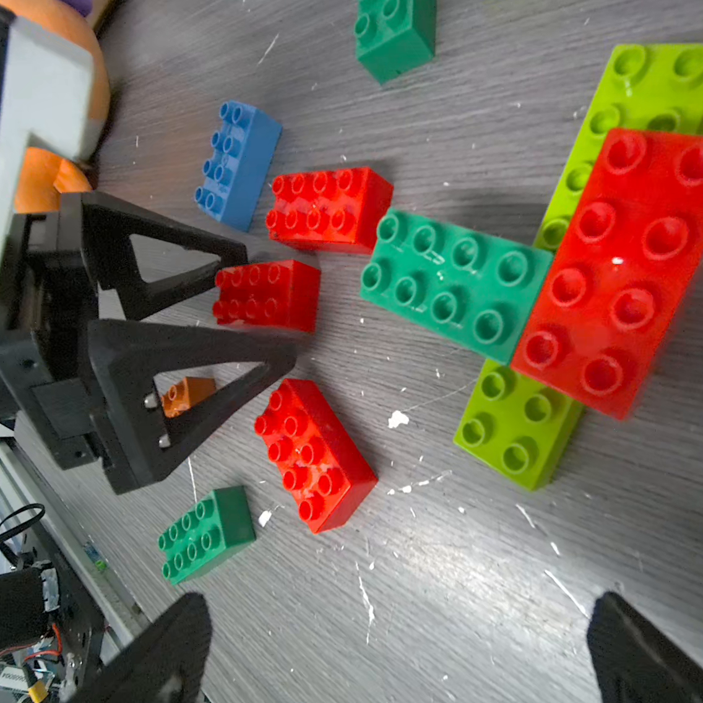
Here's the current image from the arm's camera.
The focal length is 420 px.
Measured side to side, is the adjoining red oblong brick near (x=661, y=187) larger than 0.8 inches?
Yes.

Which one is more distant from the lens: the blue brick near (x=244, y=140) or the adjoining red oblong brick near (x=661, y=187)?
blue brick

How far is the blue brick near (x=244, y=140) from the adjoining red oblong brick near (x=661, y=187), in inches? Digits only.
9.0

